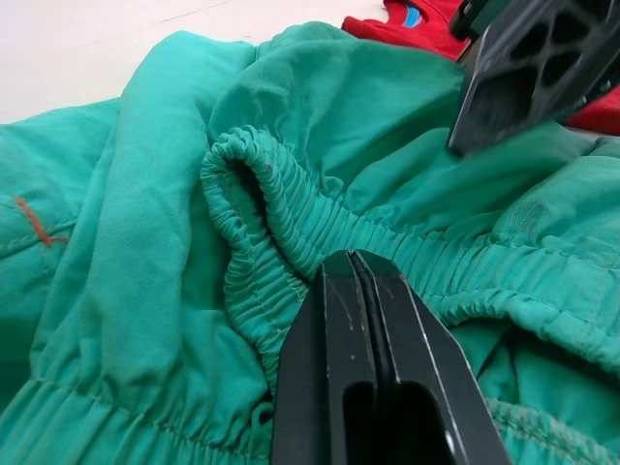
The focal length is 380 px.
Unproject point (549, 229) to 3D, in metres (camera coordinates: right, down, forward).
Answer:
(0.061, 0.000, 0.096)

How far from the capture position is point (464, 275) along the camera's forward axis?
0.319 ft

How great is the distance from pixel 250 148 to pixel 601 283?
3.36 inches

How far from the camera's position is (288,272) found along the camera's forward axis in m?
0.101

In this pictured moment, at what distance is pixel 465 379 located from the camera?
58 millimetres

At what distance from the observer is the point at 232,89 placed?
111 millimetres

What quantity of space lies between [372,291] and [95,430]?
0.054 m

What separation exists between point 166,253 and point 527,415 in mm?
77

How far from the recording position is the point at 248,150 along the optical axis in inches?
3.77

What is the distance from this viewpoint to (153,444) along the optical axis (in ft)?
0.220

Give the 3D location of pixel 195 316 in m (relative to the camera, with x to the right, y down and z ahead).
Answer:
(-0.026, 0.020, 0.087)

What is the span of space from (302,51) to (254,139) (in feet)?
0.130

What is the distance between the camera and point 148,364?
6.9 cm

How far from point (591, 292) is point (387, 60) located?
91 mm

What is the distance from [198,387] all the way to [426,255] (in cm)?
6.9

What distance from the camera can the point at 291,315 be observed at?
95 mm

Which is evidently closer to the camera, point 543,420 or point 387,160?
point 543,420

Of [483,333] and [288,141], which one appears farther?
[288,141]

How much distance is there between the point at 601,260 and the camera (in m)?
0.085

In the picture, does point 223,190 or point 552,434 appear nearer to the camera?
point 552,434

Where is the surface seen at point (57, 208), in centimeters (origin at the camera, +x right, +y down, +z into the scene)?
(-6.1, -0.5, 9.1)
